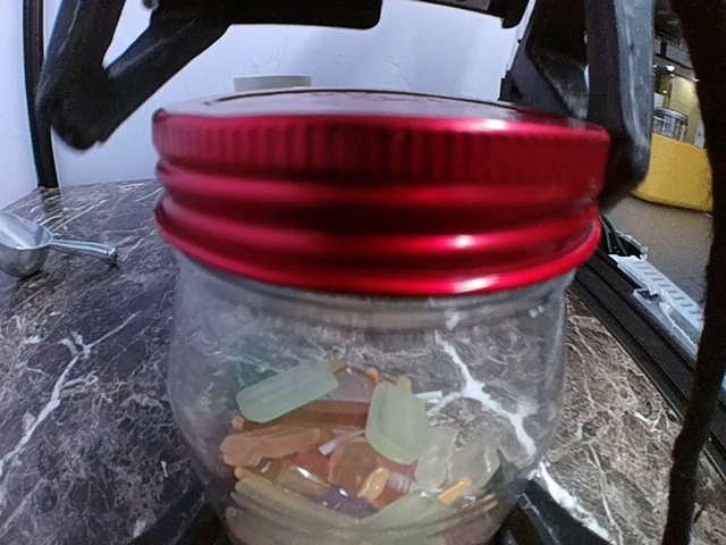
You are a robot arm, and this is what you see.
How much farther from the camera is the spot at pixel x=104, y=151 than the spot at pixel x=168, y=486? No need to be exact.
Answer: 442 mm.
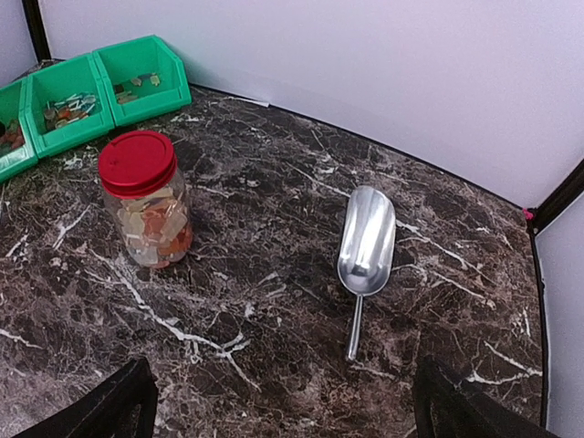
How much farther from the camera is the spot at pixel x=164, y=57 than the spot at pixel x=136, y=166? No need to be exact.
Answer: 238 mm.
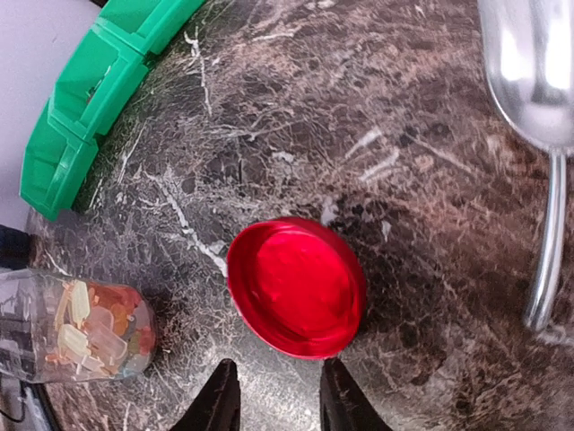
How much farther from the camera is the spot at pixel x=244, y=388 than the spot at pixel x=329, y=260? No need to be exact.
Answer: 33 mm.
